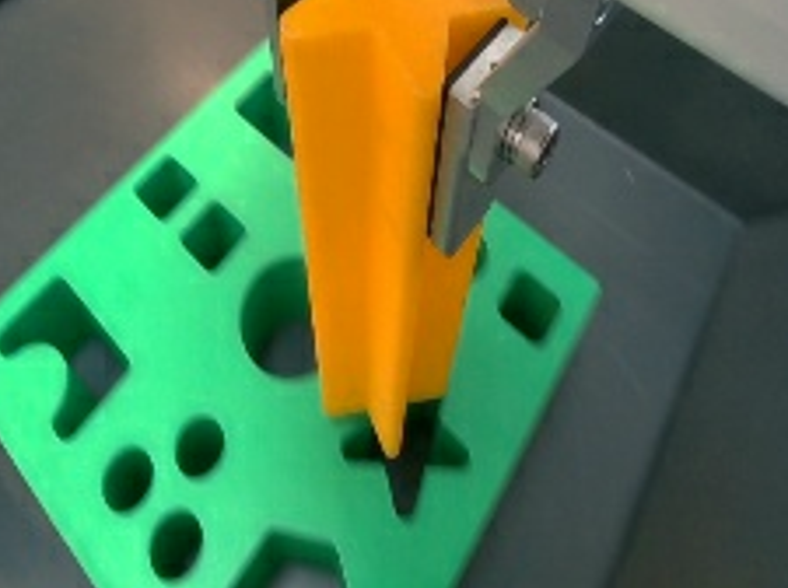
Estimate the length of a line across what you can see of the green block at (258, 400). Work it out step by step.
Physical size ≈ 23.2 cm
Opposite edges: (47, 259), (474, 546)
Apparent size = √((474 - 47)² + (546 - 259)²) = 514 px
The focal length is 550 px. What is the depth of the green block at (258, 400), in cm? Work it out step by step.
Depth = focal length · physical size / apparent size = 550 · 23.2 / 514 = 24.8 cm
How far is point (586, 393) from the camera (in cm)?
30.5
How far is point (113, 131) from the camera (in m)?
0.388
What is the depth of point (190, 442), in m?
0.250
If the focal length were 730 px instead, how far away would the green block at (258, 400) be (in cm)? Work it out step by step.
Depth = focal length · physical size / apparent size = 730 · 23.2 / 514 = 32.9 cm
